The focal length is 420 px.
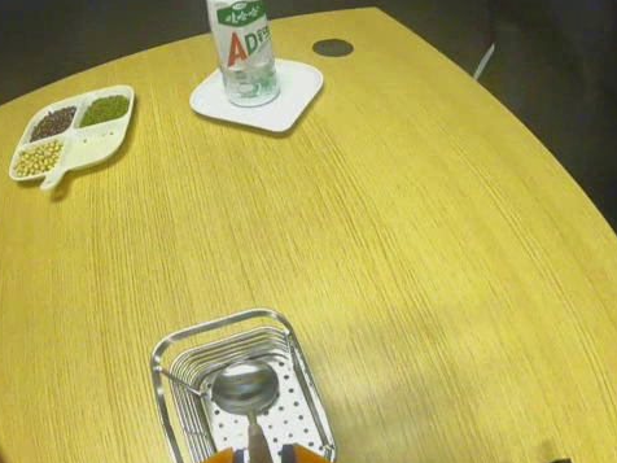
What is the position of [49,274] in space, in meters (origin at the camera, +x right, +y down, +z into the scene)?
(-0.244, 0.041, 0.340)

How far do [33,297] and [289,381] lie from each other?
0.26m

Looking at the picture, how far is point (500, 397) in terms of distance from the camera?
10.09 inches

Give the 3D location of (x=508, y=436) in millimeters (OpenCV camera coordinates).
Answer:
(149, 159, 237)

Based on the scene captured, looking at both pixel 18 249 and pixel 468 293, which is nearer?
pixel 468 293

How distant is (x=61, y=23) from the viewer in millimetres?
478

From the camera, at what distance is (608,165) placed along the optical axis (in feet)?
1.64

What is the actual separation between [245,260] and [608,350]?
1.071 feet

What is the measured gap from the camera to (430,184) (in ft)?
1.23

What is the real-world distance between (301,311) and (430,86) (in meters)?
0.36

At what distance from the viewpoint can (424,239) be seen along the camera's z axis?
1.116 feet

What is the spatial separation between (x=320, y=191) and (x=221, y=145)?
12.9 cm

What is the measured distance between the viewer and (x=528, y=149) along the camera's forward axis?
40.1 cm

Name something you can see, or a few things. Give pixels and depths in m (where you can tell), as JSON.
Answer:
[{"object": "wire cutlery holder", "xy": [296, 413]}, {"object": "white coaster", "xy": [297, 108], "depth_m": 0.434}, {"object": "tabletop", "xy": [434, 231], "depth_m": 0.344}]

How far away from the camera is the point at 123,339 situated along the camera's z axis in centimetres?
29.7

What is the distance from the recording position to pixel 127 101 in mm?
477

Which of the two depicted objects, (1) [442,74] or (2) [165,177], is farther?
(1) [442,74]

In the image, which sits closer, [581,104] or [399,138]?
[399,138]
